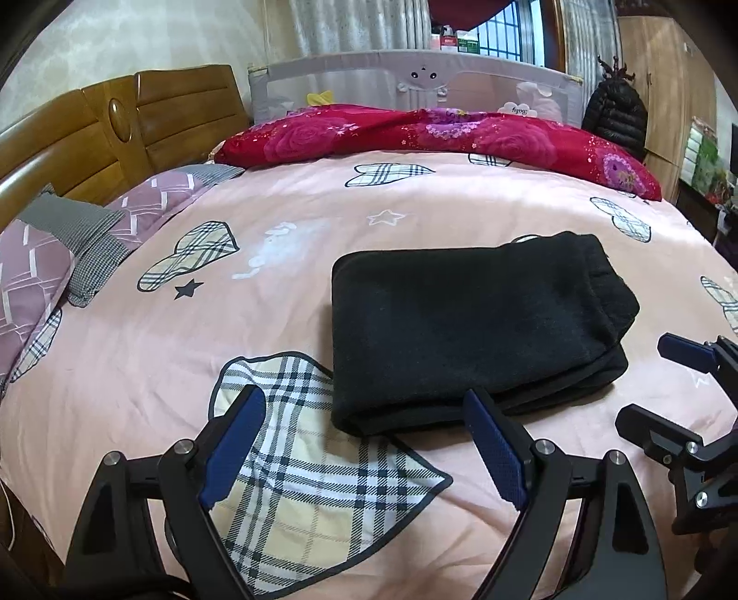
(1) Is the distance from the camera to the spot at pixel x=360, y=224 greater than the distance to the grey bed rail @ x=415, y=78?
Solution: no
(2) Say whether the spot at pixel x=299, y=120 is located less than 60 centimetres from the camera that shot this.
Solution: no
(3) Give an estimate of the distance between the spot at pixel x=574, y=184 and the spot at pixel x=586, y=220. (Unit: centimeters) Leave out the unit.
Solution: 26.8
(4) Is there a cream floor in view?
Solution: no
